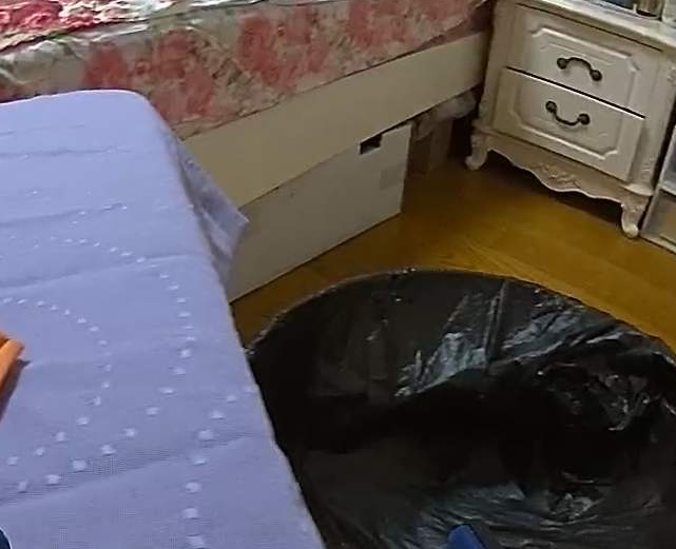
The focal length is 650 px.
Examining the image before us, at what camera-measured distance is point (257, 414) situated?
20.0 cm

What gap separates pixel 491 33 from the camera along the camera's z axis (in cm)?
169.8

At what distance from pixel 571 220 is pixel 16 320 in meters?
1.674

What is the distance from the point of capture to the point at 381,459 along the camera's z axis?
1.280ft

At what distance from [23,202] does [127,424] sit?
0.535 feet

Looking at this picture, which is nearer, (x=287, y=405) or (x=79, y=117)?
(x=287, y=405)

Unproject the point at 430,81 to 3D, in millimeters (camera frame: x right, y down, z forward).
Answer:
(234, -469, 1528)

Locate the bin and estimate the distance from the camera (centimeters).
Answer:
(545, 367), 37.4 centimeters

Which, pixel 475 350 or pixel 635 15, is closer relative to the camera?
pixel 475 350

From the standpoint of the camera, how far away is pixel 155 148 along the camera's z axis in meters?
0.354

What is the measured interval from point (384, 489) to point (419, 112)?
128.5 centimetres

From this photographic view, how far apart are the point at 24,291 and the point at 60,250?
30 millimetres

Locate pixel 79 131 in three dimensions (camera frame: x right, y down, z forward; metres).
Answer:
(-0.154, -0.092, 0.371)

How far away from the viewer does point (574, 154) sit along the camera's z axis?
1672 mm

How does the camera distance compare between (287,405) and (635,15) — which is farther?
(635,15)

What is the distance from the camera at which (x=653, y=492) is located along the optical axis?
0.336 meters

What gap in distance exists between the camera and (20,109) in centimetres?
40.7

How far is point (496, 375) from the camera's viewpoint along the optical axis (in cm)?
38.3
